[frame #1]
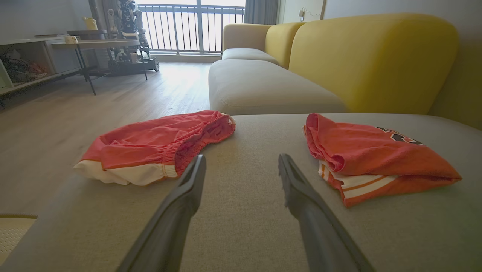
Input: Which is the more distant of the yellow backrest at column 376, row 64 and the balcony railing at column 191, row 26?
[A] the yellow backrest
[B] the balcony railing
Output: B
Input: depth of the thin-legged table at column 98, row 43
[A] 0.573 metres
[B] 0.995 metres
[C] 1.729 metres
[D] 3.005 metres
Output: C
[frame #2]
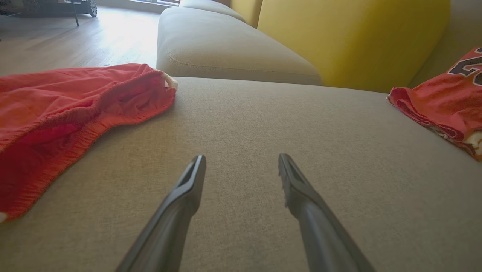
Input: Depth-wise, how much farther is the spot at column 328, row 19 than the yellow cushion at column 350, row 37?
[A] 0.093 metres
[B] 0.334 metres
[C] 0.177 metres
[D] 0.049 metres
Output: A
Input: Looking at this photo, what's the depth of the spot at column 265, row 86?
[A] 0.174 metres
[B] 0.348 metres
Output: B
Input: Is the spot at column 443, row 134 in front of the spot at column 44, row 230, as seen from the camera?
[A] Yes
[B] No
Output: B
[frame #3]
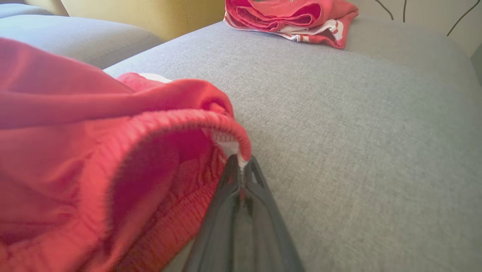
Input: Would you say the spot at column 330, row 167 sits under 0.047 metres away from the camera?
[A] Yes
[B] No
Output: B
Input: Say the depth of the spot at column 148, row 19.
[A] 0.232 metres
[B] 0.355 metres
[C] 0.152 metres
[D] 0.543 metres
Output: D
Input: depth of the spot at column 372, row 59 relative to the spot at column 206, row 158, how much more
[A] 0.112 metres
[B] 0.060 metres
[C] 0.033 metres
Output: A
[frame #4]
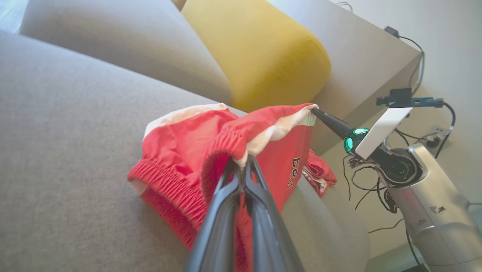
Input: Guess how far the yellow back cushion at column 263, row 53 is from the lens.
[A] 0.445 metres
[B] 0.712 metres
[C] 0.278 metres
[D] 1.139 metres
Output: B
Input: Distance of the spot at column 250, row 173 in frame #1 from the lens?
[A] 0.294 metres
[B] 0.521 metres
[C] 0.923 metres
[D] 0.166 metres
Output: A
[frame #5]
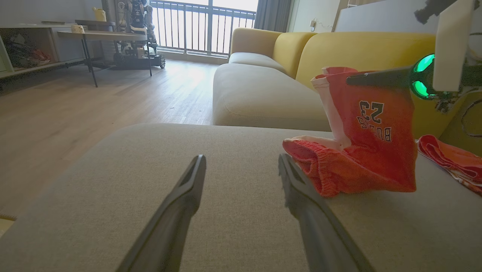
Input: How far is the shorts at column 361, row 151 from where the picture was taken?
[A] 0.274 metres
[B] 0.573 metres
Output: A
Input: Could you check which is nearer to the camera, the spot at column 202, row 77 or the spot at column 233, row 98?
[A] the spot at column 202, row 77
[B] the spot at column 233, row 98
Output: B
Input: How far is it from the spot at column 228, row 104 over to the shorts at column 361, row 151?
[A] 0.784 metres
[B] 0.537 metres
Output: B
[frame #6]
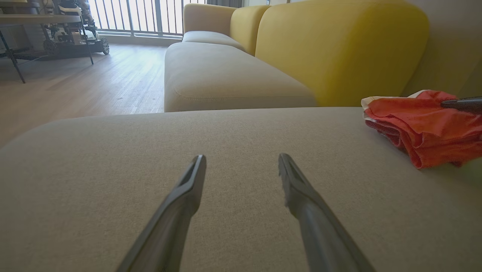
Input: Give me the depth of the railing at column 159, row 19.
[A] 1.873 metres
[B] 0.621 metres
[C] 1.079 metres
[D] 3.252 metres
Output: D
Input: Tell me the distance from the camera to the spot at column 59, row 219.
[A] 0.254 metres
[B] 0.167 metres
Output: B
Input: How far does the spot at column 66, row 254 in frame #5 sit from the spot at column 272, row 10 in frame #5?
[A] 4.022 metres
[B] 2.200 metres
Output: A
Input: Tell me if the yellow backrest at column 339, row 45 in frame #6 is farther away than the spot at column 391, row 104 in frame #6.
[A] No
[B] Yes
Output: B
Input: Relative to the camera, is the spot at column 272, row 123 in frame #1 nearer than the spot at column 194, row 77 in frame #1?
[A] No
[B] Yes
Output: B
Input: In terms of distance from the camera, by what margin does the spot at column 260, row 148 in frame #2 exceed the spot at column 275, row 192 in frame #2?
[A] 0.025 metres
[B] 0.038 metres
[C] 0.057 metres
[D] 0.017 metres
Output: B
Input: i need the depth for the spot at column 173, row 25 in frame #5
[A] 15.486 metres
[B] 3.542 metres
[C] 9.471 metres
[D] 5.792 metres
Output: B
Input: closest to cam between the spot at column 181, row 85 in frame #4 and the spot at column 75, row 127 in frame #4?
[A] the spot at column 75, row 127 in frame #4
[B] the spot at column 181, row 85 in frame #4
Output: A
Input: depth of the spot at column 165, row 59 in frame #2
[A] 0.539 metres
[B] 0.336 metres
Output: A
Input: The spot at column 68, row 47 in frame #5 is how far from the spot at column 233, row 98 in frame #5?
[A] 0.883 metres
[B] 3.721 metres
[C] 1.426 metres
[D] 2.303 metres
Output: D
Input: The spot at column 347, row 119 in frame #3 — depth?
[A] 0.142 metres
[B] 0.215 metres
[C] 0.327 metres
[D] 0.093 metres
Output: A
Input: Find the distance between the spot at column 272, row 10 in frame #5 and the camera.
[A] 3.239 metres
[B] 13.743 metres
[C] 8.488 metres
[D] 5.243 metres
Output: A
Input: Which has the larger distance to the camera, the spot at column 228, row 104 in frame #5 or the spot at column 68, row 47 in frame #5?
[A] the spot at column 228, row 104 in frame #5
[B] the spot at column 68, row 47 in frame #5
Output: B
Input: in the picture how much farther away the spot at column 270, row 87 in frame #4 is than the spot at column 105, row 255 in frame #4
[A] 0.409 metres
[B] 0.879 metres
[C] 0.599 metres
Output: C
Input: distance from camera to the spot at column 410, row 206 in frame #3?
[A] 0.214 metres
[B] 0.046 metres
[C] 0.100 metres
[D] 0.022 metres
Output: C
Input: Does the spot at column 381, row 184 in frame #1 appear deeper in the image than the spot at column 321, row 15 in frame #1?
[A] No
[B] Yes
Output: A
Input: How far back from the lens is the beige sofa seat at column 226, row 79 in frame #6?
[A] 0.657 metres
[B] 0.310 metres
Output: A
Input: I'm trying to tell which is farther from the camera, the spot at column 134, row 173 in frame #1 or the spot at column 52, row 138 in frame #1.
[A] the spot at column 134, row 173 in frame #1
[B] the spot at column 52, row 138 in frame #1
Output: B
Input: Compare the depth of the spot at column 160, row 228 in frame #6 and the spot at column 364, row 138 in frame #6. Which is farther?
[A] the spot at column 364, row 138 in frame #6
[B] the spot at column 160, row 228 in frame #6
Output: A
